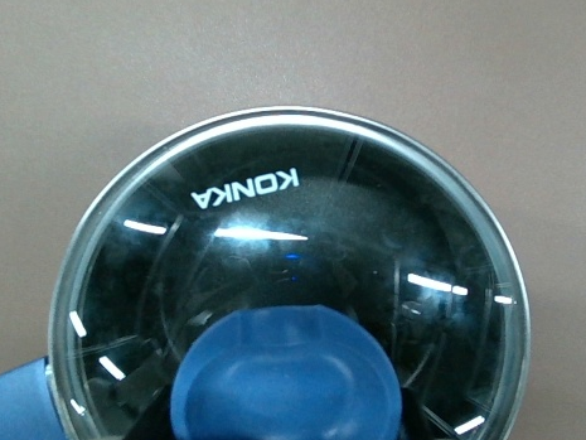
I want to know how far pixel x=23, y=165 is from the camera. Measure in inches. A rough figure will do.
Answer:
Approximately 10 inches.
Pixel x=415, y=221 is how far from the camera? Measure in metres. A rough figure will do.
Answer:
About 0.18 metres from the camera.
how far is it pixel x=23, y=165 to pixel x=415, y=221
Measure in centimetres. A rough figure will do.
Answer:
roughly 21 centimetres
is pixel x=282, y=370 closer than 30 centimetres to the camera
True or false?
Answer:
True
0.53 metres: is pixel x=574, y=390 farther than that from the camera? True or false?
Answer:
False
